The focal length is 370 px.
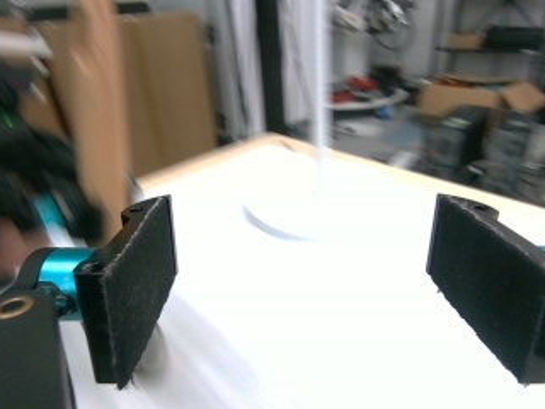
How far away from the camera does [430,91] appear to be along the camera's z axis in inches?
99.10

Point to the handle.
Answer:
(103, 111)

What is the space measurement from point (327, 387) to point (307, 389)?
0.015 meters

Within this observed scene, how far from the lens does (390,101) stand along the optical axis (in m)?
2.973

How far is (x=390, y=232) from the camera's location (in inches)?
17.23

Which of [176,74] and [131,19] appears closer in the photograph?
[131,19]

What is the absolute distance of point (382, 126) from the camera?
2.785m

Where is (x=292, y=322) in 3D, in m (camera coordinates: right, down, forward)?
(0.017, 0.105, 0.328)

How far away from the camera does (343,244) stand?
16.70 inches

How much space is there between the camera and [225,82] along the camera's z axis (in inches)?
87.16

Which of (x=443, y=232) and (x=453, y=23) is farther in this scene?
(x=453, y=23)

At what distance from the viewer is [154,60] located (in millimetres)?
1776

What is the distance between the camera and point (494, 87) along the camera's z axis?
97.48 inches

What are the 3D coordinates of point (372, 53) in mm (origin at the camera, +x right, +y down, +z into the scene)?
(908, -1376, 3387)

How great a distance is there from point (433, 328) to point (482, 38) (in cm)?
288.6

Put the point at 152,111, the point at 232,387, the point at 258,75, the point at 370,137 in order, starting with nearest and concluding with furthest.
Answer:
the point at 232,387, the point at 258,75, the point at 152,111, the point at 370,137

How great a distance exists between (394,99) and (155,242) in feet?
10.479

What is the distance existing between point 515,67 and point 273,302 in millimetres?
3300
